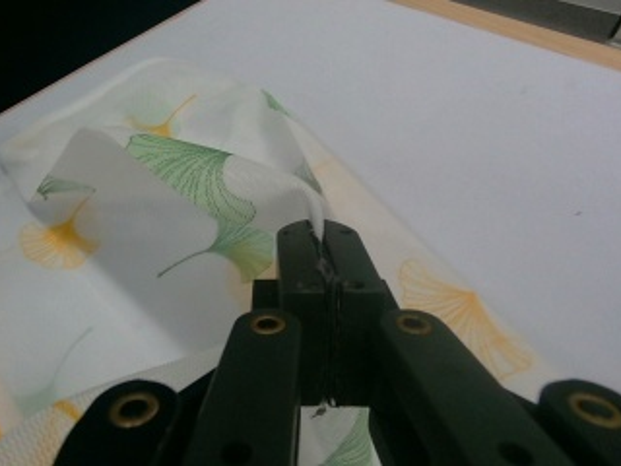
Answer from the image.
Answer this for the image: the surface at (309, 257) closer to the camera than the surface at (540, 251)? Yes or no?
Yes.
Answer this for the image: the surface at (406, 352) closer to the camera than the surface at (460, 68)? Yes or no?
Yes.
Answer this for the image: the surface at (51, 43) closer to the camera than the surface at (342, 235)? Yes or no?
No.
How far from the camera would you say the surface at (526, 33) is, in m?
Around 0.345 metres.
Next, the distance between the surface at (460, 68) and the surface at (51, 43). (Unit: m)
Around 0.335 metres.
